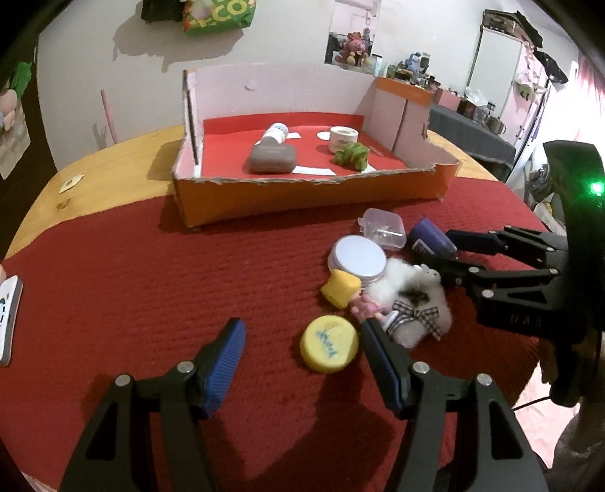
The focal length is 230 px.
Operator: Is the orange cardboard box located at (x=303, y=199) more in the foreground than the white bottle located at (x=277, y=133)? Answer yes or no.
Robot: yes
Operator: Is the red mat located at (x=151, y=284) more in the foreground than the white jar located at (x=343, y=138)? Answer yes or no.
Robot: yes
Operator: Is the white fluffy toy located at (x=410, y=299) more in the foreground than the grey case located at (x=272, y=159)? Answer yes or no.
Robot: yes
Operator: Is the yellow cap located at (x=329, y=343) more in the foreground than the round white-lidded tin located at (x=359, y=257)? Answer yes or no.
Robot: yes
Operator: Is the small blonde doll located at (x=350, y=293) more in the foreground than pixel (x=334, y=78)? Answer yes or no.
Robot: yes
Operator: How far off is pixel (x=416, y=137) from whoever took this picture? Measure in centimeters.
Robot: about 25.3 cm
